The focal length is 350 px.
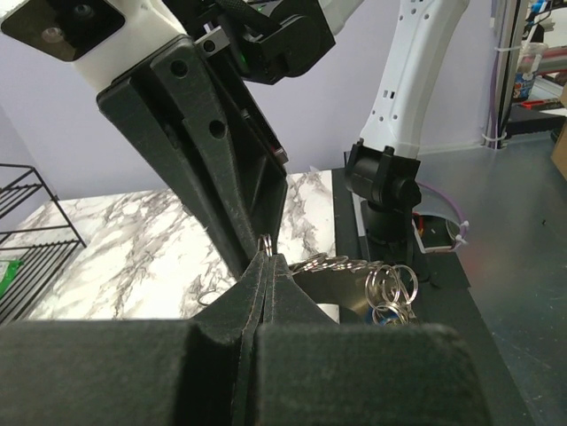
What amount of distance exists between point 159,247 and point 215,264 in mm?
133

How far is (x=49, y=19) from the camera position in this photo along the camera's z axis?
0.148 metres

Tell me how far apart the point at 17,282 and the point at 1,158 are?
0.339 m

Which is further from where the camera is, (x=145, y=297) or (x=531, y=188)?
(x=531, y=188)

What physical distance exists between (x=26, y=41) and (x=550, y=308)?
0.499 m

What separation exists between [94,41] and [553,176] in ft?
2.256

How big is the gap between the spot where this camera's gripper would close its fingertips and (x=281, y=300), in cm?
5.7

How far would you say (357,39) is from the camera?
63.7 cm

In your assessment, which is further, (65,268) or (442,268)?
(65,268)

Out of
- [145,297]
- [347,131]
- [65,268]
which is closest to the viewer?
[145,297]

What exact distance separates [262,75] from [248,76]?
0.060 feet

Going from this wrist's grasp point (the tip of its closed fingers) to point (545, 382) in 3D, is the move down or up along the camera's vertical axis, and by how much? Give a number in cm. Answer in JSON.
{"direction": "down", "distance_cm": 13.4}

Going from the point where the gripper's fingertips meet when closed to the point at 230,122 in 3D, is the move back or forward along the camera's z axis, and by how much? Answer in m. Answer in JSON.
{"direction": "forward", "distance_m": 0.036}

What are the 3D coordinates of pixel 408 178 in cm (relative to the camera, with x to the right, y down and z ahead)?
(15.0, -4.7, 42.1)

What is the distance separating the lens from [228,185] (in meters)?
0.169

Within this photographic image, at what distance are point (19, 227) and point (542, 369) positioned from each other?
95.6cm

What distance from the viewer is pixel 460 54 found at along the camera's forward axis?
62.9 centimetres

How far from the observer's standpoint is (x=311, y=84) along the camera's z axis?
0.689 meters

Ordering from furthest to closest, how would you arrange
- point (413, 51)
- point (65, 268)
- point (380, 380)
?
point (65, 268)
point (413, 51)
point (380, 380)

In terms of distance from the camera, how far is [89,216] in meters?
0.748

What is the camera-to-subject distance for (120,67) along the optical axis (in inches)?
6.69

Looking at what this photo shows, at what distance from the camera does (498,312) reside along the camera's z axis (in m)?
0.386

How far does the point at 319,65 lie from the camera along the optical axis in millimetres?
667

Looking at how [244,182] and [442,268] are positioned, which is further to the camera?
[442,268]

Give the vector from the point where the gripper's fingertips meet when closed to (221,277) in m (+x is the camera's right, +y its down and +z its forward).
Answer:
(-0.089, 0.070, 0.366)

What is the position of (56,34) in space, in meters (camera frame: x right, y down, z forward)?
(-0.101, -0.081, 0.151)

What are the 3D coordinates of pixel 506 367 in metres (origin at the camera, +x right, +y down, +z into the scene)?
(0.215, 0.147, 0.335)
